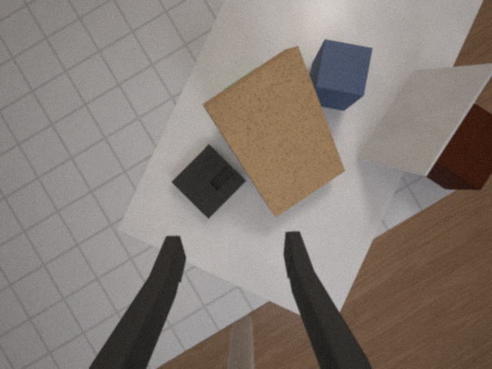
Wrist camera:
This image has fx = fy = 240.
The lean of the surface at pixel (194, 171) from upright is 90°.
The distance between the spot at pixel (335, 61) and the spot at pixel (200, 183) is 0.234 m.
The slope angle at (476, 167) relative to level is 0°.
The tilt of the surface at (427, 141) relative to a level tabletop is 55°.
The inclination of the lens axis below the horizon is 89°.
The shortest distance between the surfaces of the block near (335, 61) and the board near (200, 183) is 0.141 m.
